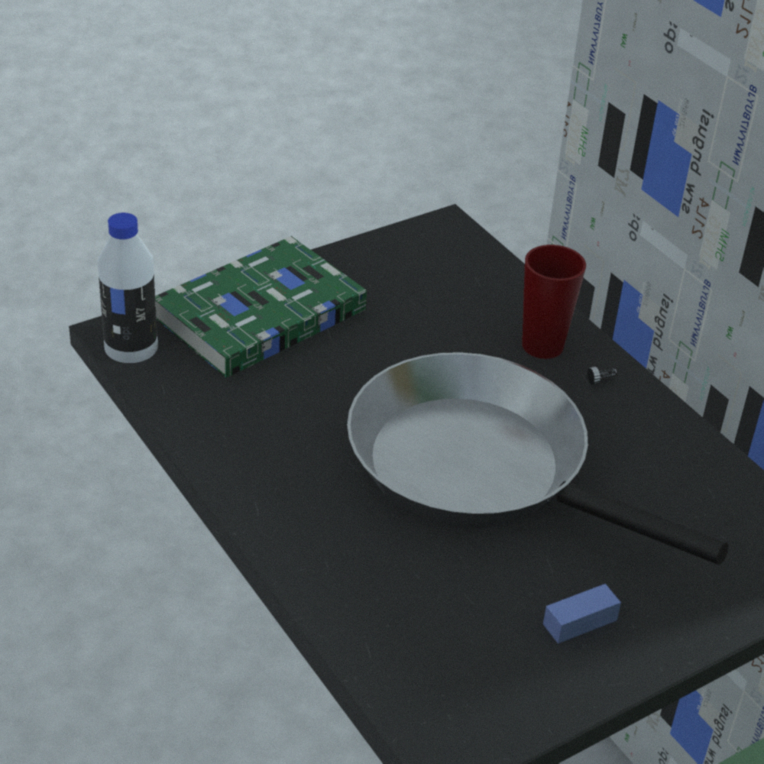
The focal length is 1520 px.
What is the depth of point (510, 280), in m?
1.79
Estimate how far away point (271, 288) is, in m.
1.71
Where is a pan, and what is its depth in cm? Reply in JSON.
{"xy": [487, 448], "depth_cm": 155.4}
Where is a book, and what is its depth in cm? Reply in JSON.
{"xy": [259, 305], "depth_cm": 168.1}
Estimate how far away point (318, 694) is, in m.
2.38
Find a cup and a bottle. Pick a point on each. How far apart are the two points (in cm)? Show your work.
Cup: pixel (550, 298), depth ≈ 161.5 cm
Bottle: pixel (127, 292), depth ≈ 157.5 cm
Gap across the image ≈ 44.3 cm
Depth gap = 161.5 - 157.5 = 4.0 cm
Straight-line distance = sqrt(gap across the image^2 + depth gap^2) = sqrt(44.3^2 + 4.0^2) = 44.5 cm
